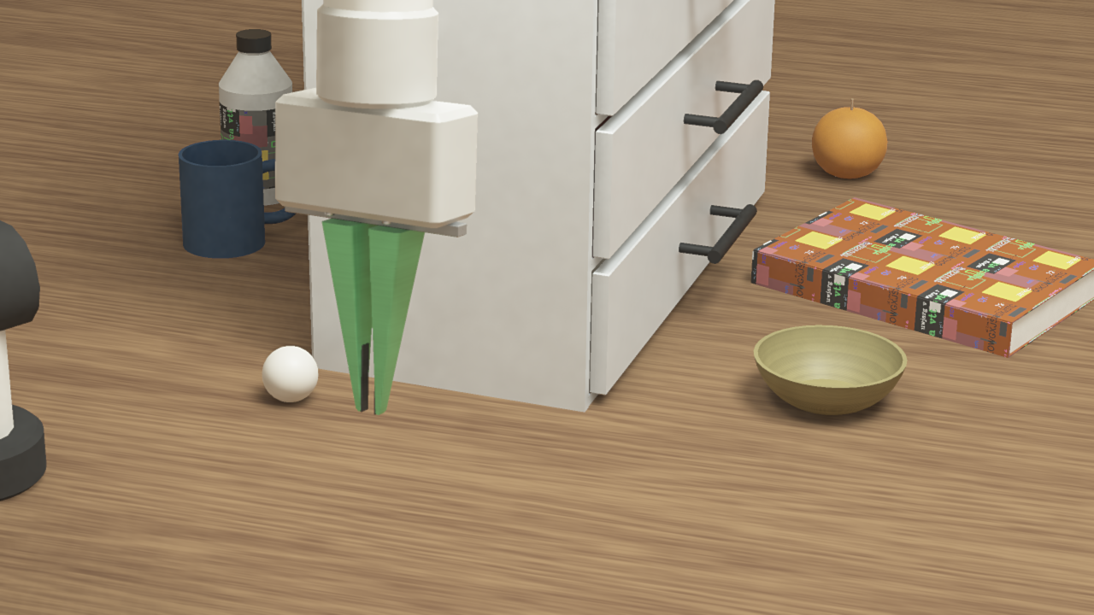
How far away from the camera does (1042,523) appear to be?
59.34 inches

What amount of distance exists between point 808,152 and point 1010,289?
0.416 metres

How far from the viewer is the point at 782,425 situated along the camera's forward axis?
1635mm

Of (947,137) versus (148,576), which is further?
(947,137)

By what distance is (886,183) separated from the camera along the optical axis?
2.098m

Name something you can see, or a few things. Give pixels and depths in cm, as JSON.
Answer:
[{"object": "mug", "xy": [224, 198], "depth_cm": 189.0}, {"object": "bowl", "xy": [829, 367], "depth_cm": 170.3}]

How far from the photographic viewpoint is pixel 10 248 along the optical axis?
1.487 metres

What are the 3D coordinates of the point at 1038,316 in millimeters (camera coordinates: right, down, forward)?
(375, 7, 1778)

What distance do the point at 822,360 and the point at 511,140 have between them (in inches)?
11.64

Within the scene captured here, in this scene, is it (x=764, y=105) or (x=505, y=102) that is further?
(x=764, y=105)

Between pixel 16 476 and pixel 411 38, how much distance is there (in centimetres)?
52.8

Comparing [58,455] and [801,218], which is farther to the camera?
[801,218]

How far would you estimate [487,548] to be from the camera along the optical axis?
146.6cm

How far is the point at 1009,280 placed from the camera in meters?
1.812

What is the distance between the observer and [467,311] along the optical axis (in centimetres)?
165.3

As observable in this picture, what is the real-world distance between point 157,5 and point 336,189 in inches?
59.13

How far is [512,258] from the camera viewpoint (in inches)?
63.97

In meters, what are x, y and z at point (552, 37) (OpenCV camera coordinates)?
(0.004, -0.180, 1.553)
